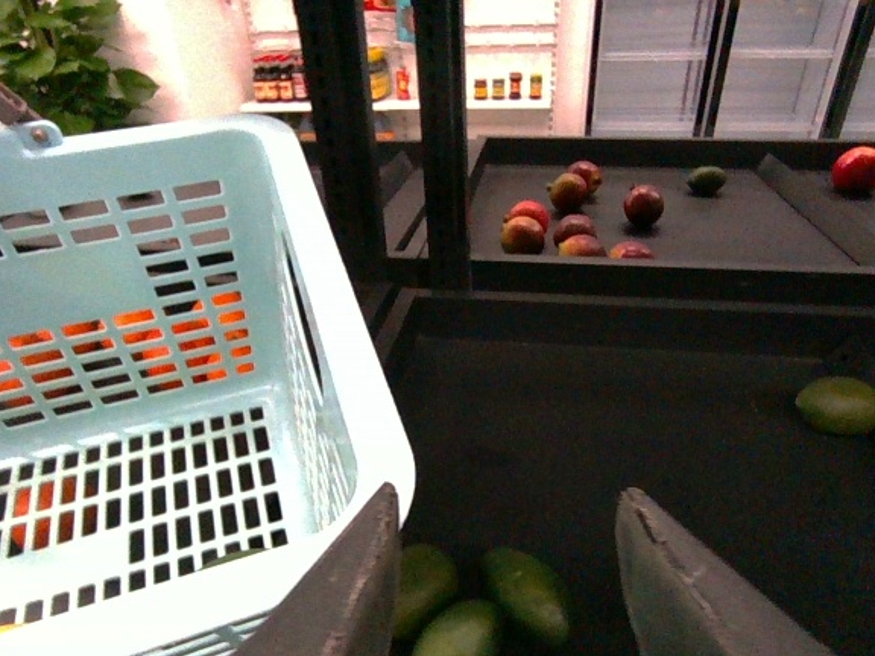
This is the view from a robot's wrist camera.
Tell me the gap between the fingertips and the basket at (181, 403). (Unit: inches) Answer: 15.0 in.
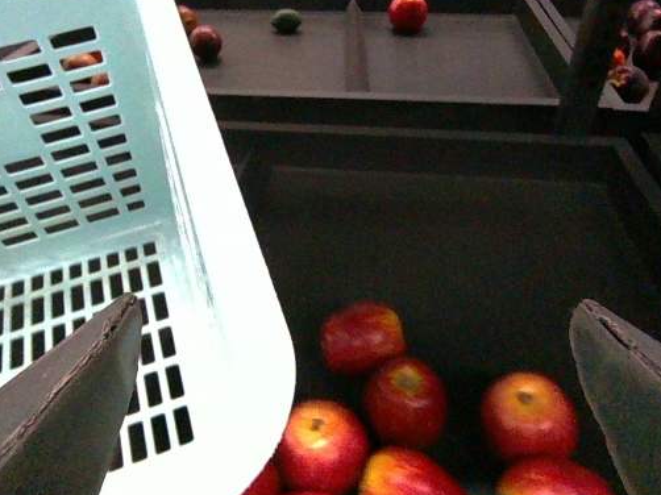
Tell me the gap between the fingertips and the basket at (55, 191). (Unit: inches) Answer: 12.8 in.
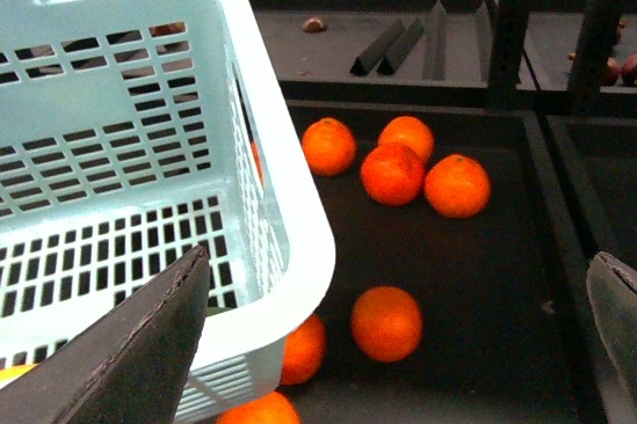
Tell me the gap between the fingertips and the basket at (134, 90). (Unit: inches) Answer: 13.6 in.
